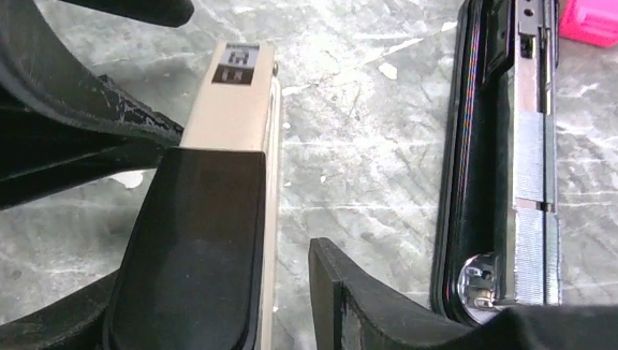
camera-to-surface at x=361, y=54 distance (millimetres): 220
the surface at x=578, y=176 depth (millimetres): 209
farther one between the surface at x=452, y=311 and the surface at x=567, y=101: surface at x=567, y=101
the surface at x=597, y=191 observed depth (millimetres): 208
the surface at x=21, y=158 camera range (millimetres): 124
